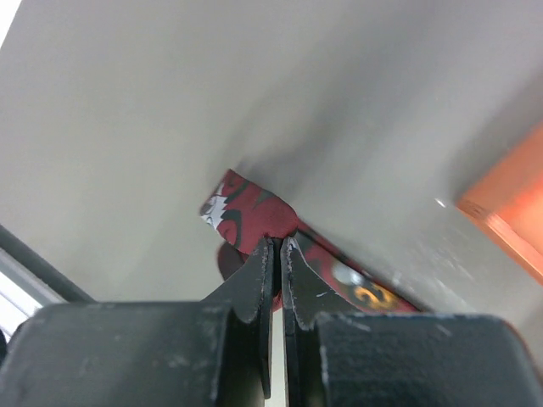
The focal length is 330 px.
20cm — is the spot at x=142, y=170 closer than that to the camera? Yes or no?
no

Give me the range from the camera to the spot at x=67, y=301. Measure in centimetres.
Looks like 27.7cm.

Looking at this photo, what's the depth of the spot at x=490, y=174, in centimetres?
19.8cm, roughly.

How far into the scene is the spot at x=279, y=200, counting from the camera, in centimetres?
It's about 22.0cm away.

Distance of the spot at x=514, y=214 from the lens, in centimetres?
15.9cm, roughly.

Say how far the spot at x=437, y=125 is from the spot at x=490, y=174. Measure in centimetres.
It's about 4.3cm.

